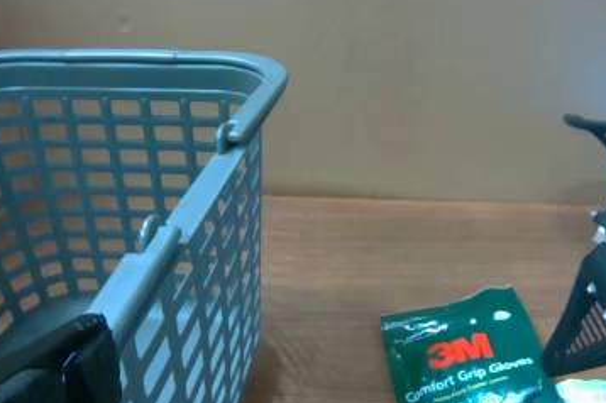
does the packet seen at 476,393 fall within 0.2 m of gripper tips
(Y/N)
N

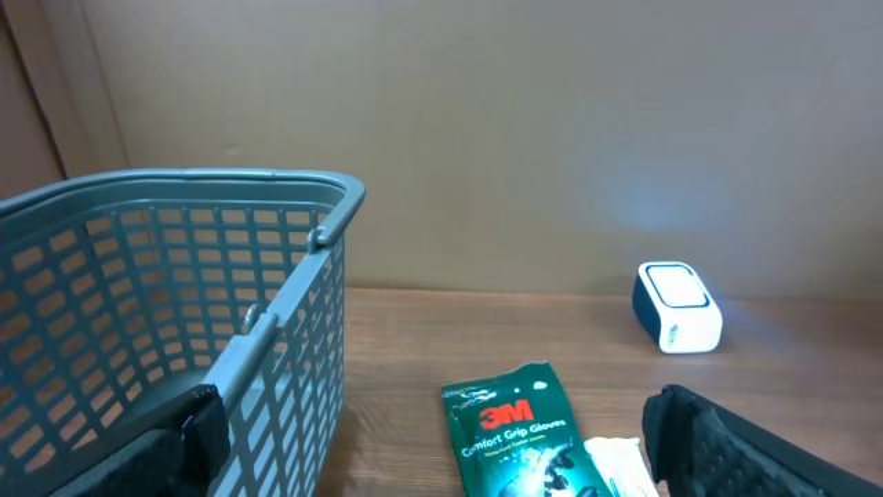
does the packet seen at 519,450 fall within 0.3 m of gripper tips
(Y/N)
N

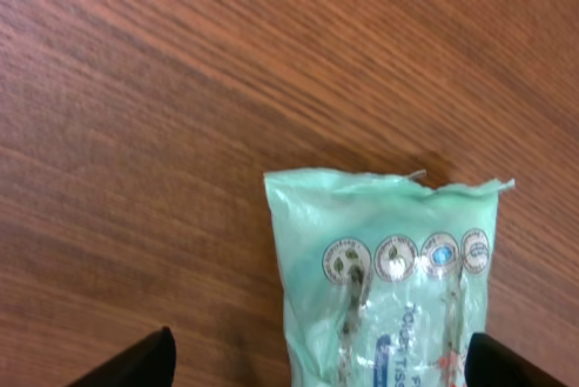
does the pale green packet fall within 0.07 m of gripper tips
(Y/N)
Y

